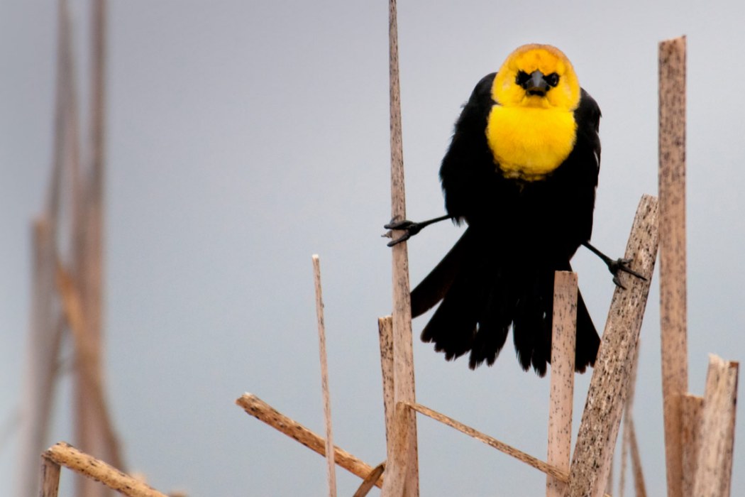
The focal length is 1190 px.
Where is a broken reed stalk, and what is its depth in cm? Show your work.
Pixel: (490, 441)
Edge pixels: (402, 402), (567, 478)
Span in pixels = √((567 − 402)² + (478 − 402)²) = 182 px
Actual span ≈ 8.8 cm
Distance = focal length × actual span / span in pixels = 1190 × 8.8 / 182 = 57.5 cm
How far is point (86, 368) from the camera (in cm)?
64.3
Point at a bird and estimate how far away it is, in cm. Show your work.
Pixel: (515, 214)
Edge pixels: (490, 363), (541, 44)
Span in pixels = √((541 − 490)² + (363 − 44)²) = 323 px
Actual span ≈ 18.9 cm
Distance = focal length × actual span / span in pixels = 1190 × 18.9 / 323 = 69.6 cm
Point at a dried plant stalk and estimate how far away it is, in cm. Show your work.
Pixel: (302, 435)
Edge pixels: (238, 397), (382, 481)
Span in pixels = √((382 − 238)² + (481 − 397)²) = 167 px
Actual span ≈ 8.8 cm
Distance = focal length × actual span / span in pixels = 1190 × 8.8 / 167 = 62.7 cm
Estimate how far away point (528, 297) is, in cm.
72.1
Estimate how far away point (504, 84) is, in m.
0.664
